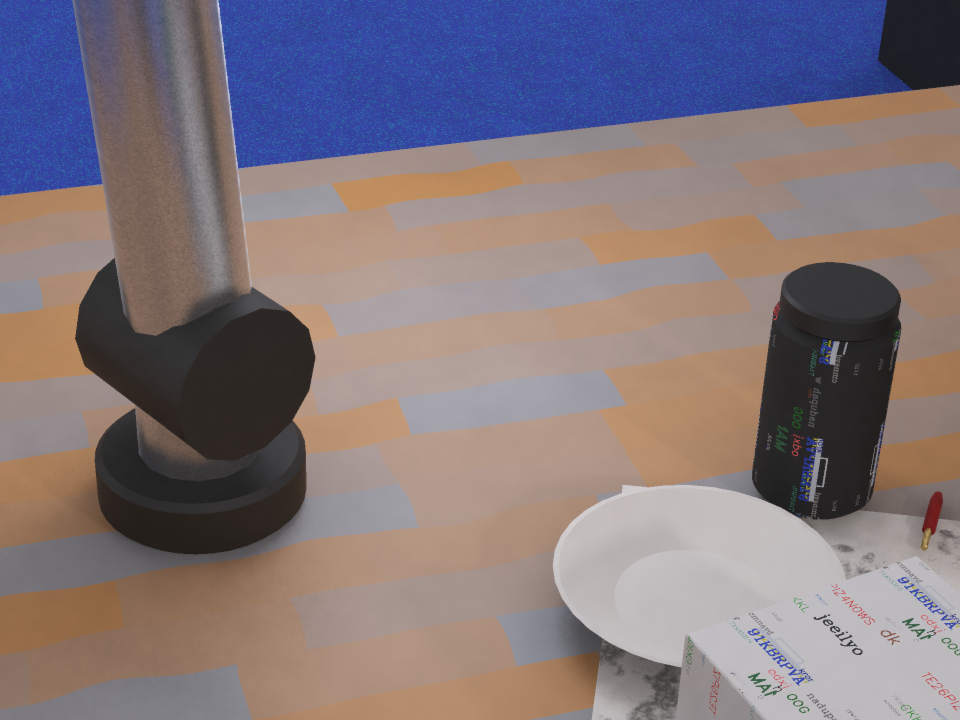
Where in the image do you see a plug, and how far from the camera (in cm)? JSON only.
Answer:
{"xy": [931, 518], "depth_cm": 110.5}

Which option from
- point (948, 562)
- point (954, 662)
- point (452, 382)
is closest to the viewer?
point (954, 662)

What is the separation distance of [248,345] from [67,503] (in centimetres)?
16.9

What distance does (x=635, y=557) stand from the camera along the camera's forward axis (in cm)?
107.1

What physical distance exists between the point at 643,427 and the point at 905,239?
326mm

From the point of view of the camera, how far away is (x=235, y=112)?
11.043 feet

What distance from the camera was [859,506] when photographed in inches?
43.77

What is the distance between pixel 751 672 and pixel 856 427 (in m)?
0.24

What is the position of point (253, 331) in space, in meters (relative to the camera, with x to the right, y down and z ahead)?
(-0.120, -0.015, 1.020)

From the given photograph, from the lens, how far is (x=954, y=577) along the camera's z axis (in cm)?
107.3

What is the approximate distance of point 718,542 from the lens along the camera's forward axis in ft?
3.55

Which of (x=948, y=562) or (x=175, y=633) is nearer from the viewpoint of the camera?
(x=175, y=633)

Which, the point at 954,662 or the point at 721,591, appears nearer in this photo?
the point at 954,662

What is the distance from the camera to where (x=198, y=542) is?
1063 millimetres

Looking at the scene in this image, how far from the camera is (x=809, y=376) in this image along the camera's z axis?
105.9 cm

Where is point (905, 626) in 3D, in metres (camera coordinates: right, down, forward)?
(0.199, 0.125, 0.903)

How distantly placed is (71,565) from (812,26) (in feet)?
9.68

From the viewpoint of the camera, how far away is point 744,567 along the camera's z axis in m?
1.07
